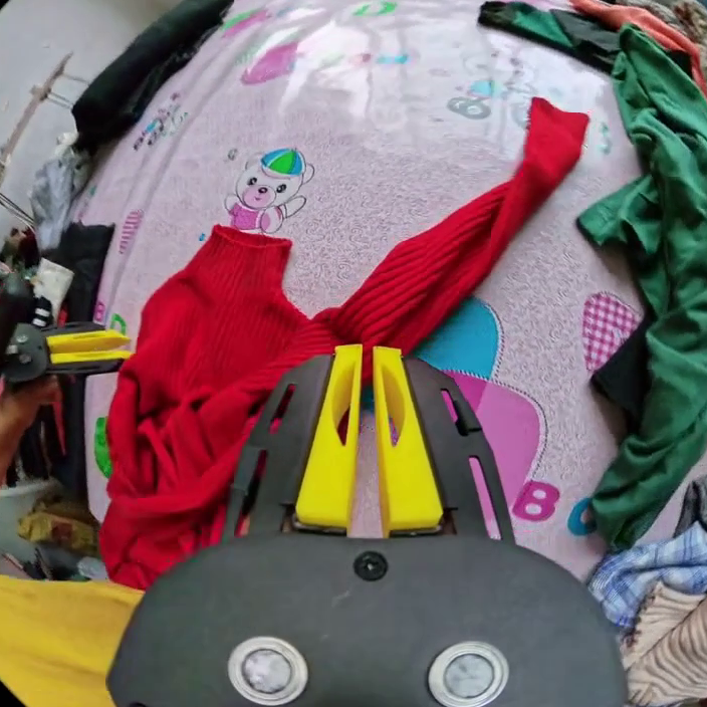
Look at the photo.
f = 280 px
measured depth of pixel 210,322 (cm): 25.3
3D distance between pixel 495,303 and pixel 303,426 (cm): 17.8
less depth (pixel 195,383 vs pixel 577,432): pixel 577,432
pixel 210,322 / pixel 195,383 distance (cm): 6.0
d_depth(pixel 321,153, pixel 459,319) (cm): 4.3
